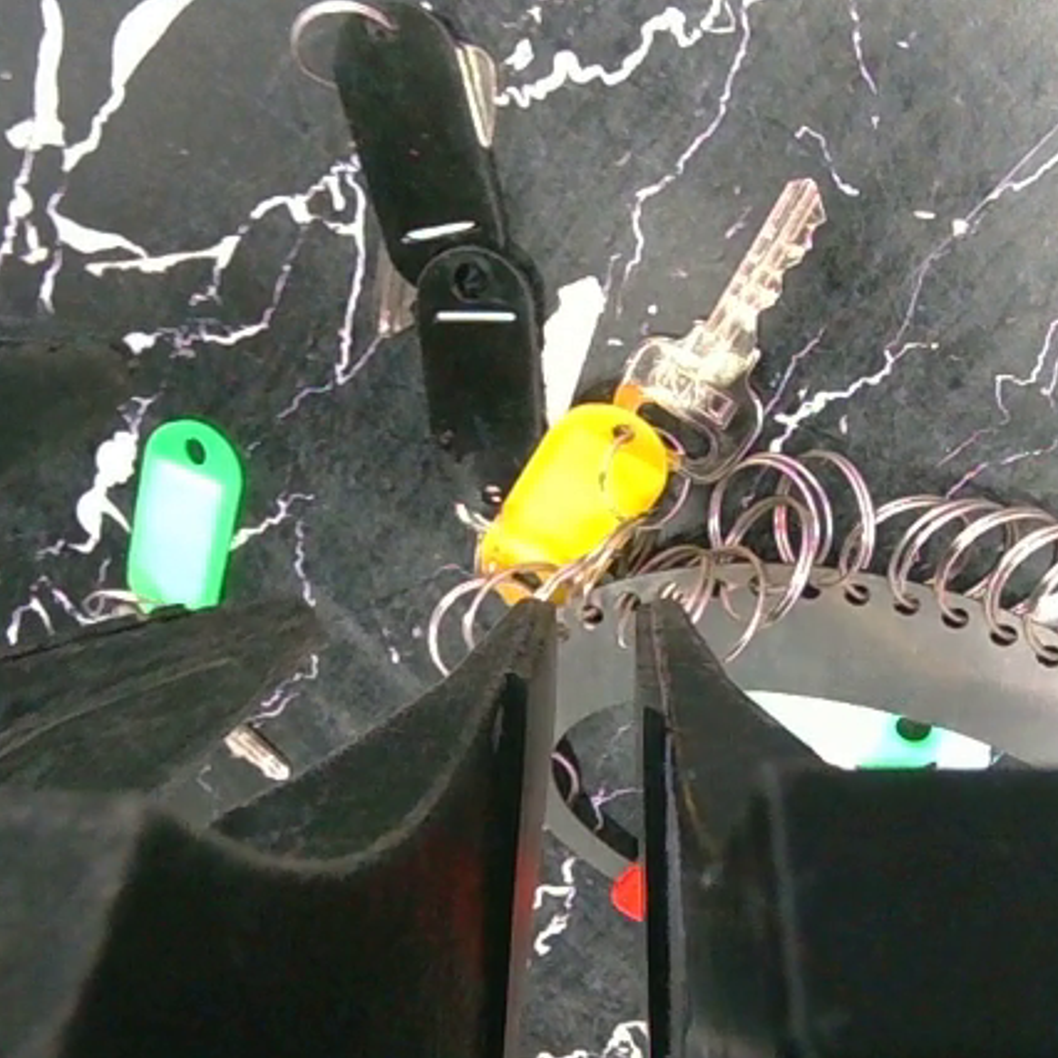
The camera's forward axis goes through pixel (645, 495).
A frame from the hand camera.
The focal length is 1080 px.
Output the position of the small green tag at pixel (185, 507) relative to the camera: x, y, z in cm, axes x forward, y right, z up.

22.3, -9.6, -0.3

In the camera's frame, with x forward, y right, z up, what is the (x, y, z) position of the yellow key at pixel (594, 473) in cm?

18.6, -0.9, 0.4

